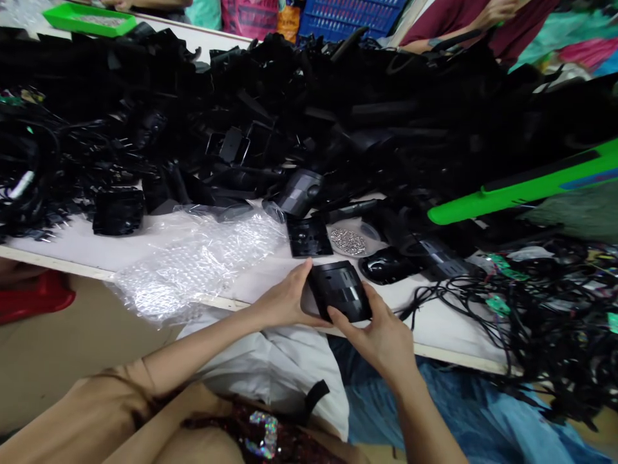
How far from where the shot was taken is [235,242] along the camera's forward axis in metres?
0.35

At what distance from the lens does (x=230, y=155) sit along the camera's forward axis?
0.36m

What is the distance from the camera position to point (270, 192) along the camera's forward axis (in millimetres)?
391

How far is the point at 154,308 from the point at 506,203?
0.48m

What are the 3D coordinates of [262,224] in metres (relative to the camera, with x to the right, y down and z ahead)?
(-0.089, -0.020, 0.375)

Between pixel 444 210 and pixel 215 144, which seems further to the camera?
pixel 215 144

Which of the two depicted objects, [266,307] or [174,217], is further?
[174,217]

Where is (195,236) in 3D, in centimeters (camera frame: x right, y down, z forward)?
(-20.6, 1.1, 33.3)

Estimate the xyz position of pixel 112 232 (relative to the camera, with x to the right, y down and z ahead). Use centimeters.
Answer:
(-33.3, 0.0, 28.1)

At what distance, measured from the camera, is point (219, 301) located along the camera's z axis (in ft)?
1.00

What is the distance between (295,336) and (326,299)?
23.6 centimetres

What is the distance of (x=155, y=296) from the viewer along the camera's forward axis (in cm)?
26.5

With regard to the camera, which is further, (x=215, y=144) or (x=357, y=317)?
(x=215, y=144)

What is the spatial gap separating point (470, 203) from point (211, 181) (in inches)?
15.42

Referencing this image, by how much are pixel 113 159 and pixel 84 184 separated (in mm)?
79

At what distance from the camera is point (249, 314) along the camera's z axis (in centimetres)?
28.0

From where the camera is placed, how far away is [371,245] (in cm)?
44.2

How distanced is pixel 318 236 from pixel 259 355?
35.9 centimetres

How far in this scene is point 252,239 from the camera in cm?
36.2

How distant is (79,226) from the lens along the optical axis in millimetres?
290

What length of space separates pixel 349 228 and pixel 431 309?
25.2 cm
